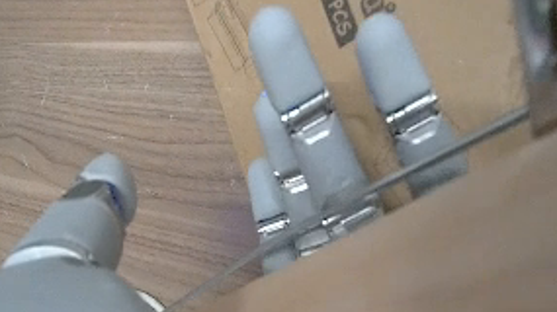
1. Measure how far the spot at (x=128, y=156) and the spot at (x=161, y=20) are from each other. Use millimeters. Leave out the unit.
89
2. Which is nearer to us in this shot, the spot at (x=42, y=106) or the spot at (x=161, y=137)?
spot at (x=161, y=137)
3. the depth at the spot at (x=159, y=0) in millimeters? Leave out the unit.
302
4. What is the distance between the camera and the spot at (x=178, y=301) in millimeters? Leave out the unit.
278
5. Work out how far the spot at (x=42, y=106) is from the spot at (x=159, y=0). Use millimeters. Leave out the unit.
137
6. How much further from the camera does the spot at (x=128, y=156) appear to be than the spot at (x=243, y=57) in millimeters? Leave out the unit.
114
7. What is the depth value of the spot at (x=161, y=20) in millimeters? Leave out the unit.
300
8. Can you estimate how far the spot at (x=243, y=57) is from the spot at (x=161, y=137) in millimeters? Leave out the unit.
124
